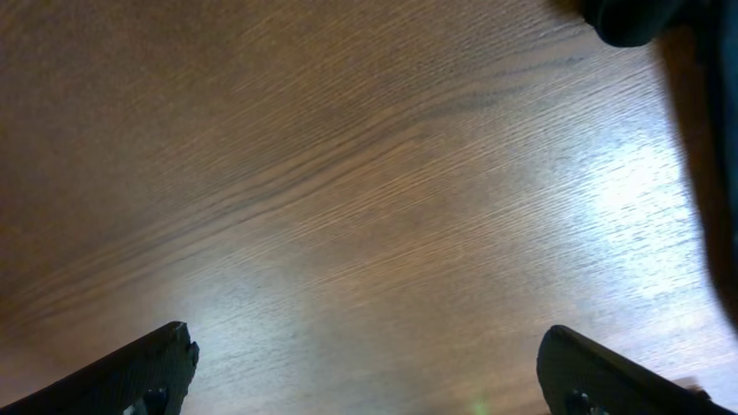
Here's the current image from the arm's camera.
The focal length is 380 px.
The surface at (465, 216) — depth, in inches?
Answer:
10.3
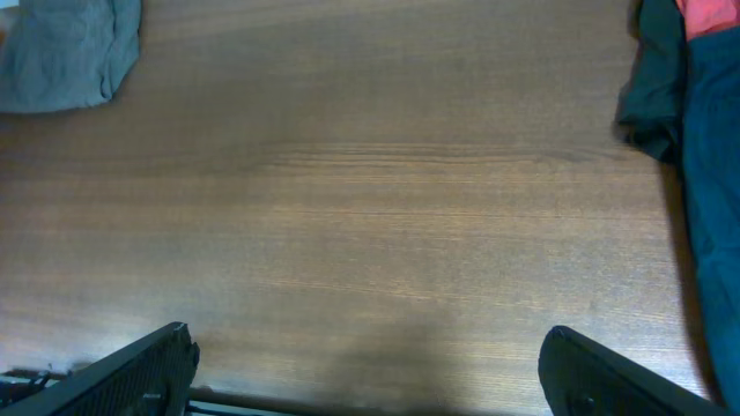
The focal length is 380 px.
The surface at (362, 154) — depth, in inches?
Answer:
21.4
